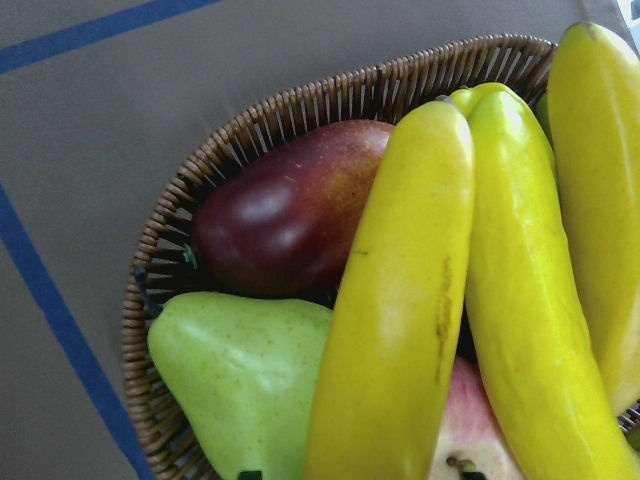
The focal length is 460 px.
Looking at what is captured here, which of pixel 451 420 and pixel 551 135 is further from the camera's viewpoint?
pixel 551 135

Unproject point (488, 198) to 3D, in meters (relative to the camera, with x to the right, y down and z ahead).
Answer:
(0.062, -0.015, 0.171)

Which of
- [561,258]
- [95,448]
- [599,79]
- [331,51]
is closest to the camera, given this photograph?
[561,258]

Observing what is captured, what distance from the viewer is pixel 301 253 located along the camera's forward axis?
0.574 ft

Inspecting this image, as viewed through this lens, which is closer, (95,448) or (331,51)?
(95,448)

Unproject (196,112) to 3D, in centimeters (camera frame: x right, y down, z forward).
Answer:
(-6.1, -6.3, 22.9)

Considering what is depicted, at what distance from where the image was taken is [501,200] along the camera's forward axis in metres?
0.17

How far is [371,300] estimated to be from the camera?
0.14m

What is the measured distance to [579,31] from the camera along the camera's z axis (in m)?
0.20

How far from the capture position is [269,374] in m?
0.16

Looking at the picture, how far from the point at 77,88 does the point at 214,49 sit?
2.66 inches

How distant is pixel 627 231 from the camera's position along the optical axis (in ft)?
0.56

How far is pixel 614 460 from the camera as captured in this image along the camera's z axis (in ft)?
0.51

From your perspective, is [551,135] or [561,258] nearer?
[561,258]

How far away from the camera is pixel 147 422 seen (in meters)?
0.18

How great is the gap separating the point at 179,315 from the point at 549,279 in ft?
0.43

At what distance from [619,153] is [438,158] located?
0.270ft

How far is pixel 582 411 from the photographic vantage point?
155 mm

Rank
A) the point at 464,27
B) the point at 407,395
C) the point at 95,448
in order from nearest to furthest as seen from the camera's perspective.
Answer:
the point at 407,395 < the point at 95,448 < the point at 464,27

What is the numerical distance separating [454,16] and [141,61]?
0.18 m

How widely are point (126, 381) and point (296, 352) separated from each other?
0.07m

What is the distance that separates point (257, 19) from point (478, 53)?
11.6 centimetres

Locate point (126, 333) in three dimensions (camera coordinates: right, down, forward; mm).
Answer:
(-76, 37, 180)
